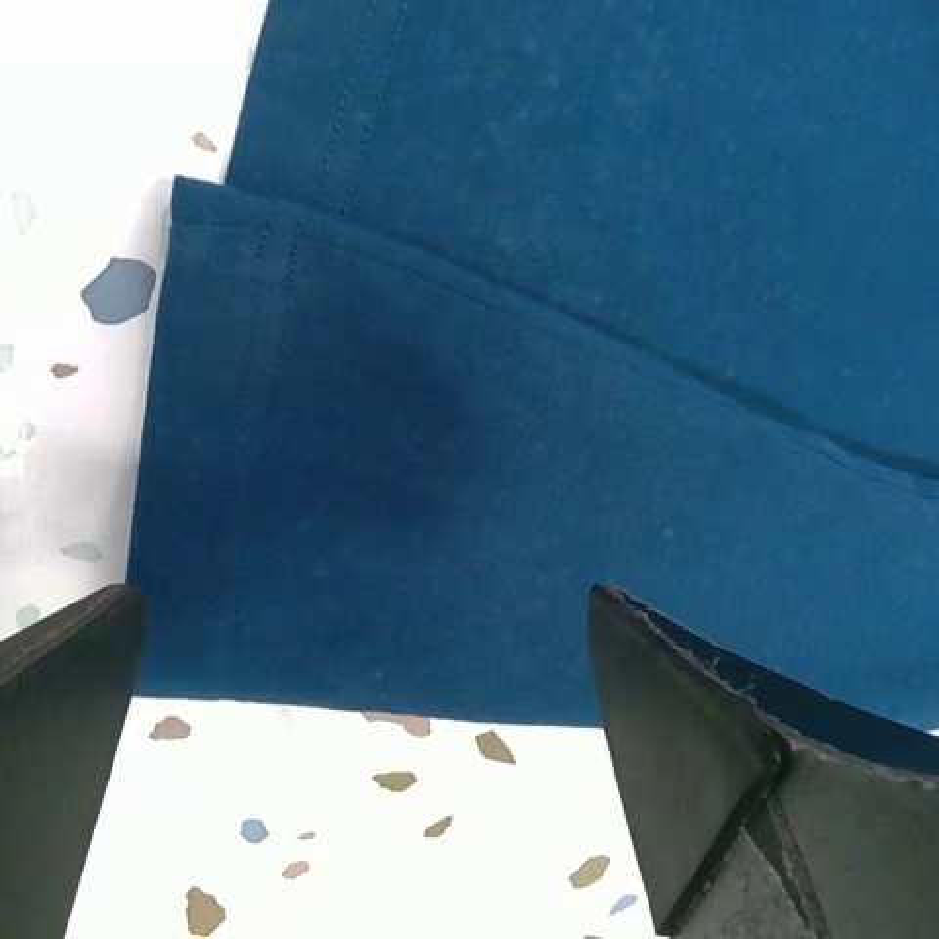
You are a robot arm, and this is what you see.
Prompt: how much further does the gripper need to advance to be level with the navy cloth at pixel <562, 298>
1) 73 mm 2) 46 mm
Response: 1) 73 mm

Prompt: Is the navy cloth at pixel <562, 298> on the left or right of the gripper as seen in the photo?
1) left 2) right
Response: 2) right

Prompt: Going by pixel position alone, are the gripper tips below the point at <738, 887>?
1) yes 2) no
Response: 2) no

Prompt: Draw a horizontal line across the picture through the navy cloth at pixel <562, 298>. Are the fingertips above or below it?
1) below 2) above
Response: 1) below

